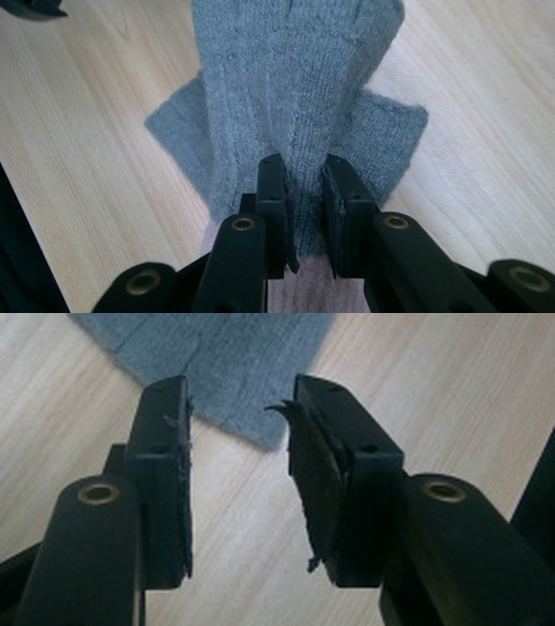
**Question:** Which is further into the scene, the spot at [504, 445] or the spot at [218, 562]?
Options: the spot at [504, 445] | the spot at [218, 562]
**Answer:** the spot at [504, 445]

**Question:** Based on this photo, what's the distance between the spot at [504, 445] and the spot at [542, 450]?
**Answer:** 21 millimetres

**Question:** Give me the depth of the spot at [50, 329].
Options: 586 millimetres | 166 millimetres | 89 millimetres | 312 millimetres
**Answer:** 166 millimetres

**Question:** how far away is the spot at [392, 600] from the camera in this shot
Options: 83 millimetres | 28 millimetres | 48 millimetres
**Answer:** 83 millimetres

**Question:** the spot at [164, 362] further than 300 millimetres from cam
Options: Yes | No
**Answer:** No

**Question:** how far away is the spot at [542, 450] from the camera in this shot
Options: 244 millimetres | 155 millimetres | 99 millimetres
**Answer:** 244 millimetres

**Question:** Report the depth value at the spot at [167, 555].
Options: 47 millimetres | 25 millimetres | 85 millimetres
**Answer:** 85 millimetres

